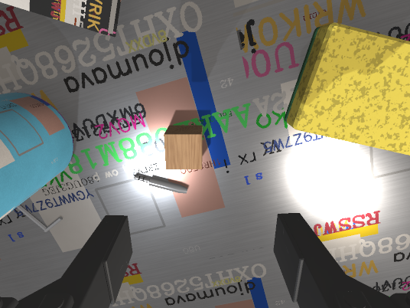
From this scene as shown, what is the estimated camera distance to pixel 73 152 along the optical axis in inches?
8.57

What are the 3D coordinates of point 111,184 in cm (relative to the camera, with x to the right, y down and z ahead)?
(-8.4, 2.7, 22.8)

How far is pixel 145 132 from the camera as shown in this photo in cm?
21.1

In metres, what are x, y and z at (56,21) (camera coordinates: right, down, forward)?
(-0.106, -0.094, 0.183)

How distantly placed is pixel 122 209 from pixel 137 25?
156 mm

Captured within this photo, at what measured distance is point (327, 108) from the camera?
6.98 inches

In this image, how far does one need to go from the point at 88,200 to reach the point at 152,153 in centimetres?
7.8

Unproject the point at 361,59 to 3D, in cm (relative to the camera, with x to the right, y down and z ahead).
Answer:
(10.0, -6.0, 16.6)

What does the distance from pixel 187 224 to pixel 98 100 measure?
134mm

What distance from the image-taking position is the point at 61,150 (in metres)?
0.193

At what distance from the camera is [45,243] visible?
25.1cm

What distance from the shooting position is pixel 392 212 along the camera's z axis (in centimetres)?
23.5

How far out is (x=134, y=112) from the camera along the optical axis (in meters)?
0.205

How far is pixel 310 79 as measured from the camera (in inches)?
6.79

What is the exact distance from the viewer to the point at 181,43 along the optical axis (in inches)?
7.39

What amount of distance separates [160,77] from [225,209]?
0.421 feet
